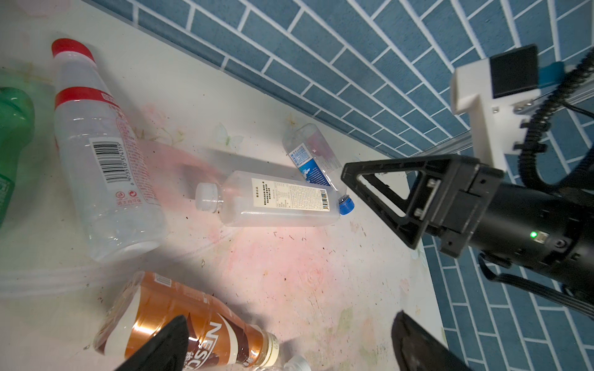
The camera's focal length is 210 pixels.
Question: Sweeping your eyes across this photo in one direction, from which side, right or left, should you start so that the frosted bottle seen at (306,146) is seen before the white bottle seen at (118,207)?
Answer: Right

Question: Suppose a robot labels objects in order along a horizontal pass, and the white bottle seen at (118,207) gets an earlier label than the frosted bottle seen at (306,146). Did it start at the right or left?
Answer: Left

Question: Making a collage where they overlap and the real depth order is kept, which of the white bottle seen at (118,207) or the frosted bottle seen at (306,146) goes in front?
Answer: The white bottle

